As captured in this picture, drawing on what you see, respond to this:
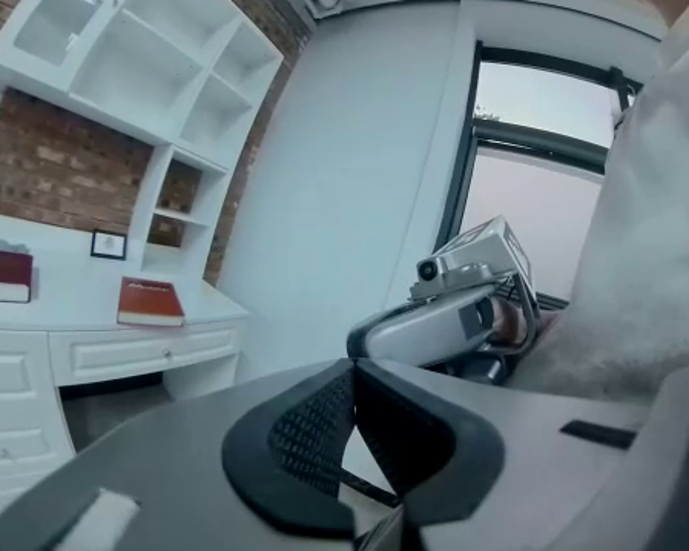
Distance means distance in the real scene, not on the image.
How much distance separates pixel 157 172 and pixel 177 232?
43.0cm

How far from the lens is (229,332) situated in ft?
2.523

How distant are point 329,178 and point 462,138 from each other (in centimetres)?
72.3

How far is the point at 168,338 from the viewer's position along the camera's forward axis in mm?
562

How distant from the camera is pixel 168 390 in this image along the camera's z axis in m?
1.127

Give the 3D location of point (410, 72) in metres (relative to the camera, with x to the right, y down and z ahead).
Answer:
(0.340, -1.033, 0.896)

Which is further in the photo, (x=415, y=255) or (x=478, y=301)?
(x=415, y=255)

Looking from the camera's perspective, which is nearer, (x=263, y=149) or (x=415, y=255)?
(x=415, y=255)

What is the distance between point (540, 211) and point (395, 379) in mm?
1334

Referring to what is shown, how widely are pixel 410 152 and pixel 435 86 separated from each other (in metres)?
0.394

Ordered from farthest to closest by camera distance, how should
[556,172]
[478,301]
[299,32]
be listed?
[299,32], [556,172], [478,301]

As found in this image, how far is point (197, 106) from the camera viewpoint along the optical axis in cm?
83.0

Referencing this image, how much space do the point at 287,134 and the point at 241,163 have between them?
33.3 centimetres

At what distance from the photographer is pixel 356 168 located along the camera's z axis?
1.016 m

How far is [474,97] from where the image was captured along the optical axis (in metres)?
0.954

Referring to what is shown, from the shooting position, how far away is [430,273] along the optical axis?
0.204 m

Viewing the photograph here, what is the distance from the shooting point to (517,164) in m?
0.970

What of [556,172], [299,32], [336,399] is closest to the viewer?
[336,399]

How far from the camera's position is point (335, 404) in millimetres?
92

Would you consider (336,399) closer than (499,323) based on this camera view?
Yes

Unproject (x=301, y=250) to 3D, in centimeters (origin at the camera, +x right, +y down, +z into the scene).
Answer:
(-21.3, -12.0, 113.1)

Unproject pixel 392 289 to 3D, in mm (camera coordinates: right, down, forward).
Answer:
(193, 58, 932)

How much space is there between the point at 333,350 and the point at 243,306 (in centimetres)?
60.8
